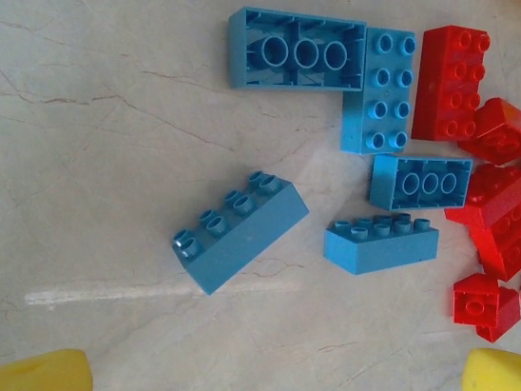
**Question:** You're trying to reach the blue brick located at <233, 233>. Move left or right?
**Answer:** left

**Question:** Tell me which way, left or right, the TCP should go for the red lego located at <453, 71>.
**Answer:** right

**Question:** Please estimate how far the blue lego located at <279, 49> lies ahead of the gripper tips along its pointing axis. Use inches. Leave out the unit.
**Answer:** 4.7

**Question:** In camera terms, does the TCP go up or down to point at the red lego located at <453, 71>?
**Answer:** up

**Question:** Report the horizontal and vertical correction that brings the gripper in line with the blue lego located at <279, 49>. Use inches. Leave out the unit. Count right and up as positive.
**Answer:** [0.1, 2.8]

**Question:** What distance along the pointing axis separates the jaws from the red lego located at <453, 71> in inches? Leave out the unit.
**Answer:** 6.3

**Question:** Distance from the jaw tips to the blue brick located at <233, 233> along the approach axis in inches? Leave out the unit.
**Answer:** 3.3

